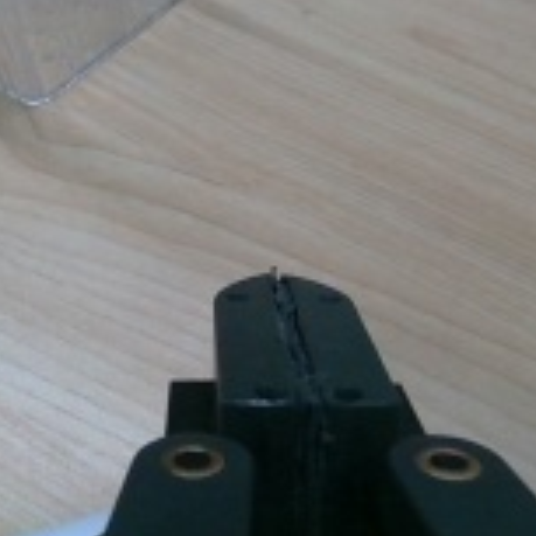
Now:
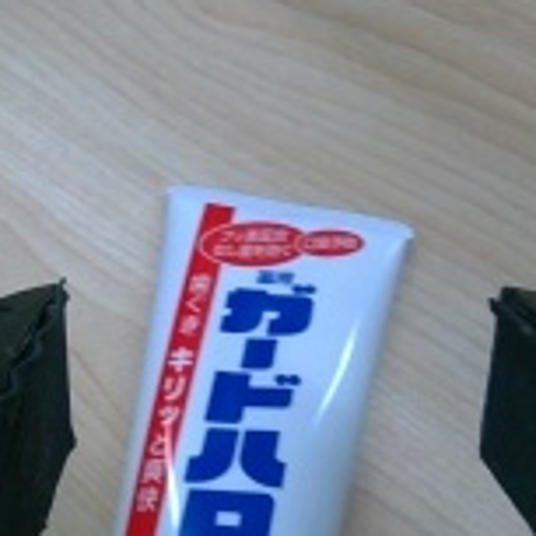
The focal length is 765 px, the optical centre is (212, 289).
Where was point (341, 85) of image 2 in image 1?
[104, 245]
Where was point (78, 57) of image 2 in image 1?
out of view
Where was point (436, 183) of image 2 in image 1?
[193, 333]
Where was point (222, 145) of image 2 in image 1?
out of view
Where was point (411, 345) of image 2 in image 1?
hidden
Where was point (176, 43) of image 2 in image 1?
out of view
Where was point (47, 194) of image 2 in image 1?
out of view
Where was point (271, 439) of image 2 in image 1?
out of view
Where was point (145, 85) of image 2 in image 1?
out of view
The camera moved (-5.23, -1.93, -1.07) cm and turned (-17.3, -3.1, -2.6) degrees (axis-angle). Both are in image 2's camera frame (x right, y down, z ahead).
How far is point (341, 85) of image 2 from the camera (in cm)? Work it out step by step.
Match in image 1: (104, 245)
Lens distortion: small
Corrected for the turn = (104, 245) rotated by (17.3, 3.1, 2.6) degrees = (148, -2)
Parallax in x = 148 - 341 = -193 px
Pixels from centre = 148 - 212 = -64 px
Depth = (focal length * move right - pixels from centre * move ahead) / parallax = (765 * (-5.23) - (-64) * (-1.07)) / (-193) = (-4000.95 - 68.48) / (-193) = -4069.43 / (-193) = 21.1 cm
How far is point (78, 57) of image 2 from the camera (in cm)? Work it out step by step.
Match in image 1: out of view, so can't triangulate
Depth by eye ~ 21.8 cm
